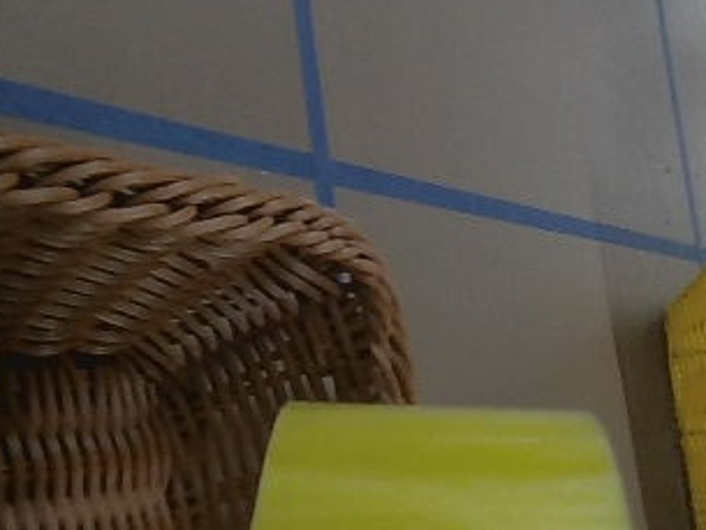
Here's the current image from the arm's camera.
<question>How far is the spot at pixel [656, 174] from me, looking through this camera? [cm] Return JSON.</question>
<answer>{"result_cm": 67}</answer>
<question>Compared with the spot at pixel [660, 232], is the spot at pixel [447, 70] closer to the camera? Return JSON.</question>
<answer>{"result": true}</answer>
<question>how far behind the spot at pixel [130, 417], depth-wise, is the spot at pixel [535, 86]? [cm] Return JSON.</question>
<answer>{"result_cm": 26}</answer>
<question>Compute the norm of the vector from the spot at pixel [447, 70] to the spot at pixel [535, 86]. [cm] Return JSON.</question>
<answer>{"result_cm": 9}</answer>
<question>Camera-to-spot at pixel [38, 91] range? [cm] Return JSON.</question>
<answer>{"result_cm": 29}</answer>
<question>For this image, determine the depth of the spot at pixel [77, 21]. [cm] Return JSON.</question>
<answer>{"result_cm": 31}</answer>
